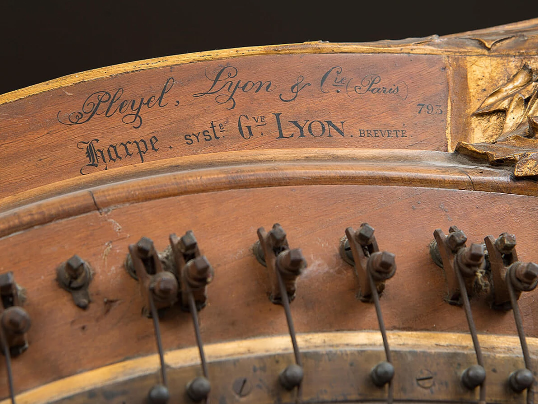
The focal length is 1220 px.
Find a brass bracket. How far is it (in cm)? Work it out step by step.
Location: (191, 269)
Endpoints: (184, 235), (199, 310)
Size in pixels = sqrt((199 - 184)^2 + (310 - 235)^2) = 76 px
Physical size ≈ 3.1 cm
Distance = focal length * physical size / size in pixels = 1220 * 3.1 / 76 = 49.8 cm
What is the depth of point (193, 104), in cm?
58.6
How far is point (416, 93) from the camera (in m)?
0.62
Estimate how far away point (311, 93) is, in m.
0.60
